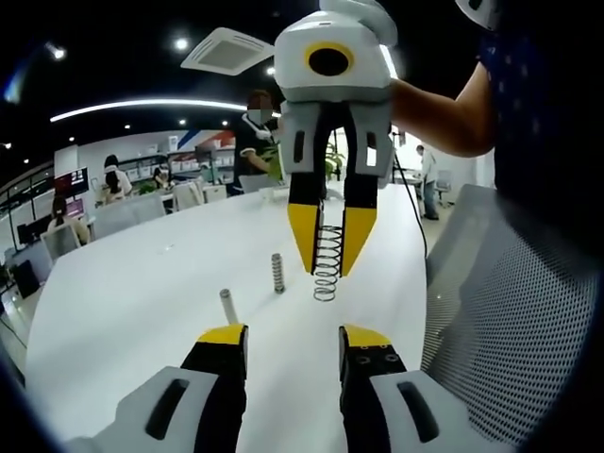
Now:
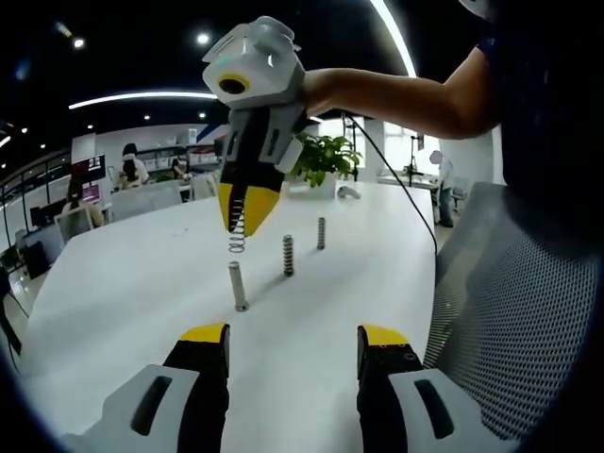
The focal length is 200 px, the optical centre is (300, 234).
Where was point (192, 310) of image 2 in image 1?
[186, 335]
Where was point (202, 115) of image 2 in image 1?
[182, 122]
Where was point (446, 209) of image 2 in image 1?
[431, 202]
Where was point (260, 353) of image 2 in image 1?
[259, 376]
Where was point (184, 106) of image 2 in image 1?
[164, 113]
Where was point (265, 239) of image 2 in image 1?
[250, 250]
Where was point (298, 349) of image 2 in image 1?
[296, 369]
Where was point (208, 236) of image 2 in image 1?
[194, 251]
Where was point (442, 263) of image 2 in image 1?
[432, 267]
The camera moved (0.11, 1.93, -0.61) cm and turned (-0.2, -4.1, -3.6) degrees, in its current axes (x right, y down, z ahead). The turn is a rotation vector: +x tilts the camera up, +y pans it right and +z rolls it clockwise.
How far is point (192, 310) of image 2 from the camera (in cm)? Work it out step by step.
Match in image 1: (186, 335)
Lens distortion: too large to triangulate
Depth by eye ≈ 20.2 cm
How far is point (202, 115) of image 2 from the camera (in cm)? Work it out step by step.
Match in image 1: (182, 122)
Lens distortion: too large to triangulate
Depth by eye ≈ 401.1 cm
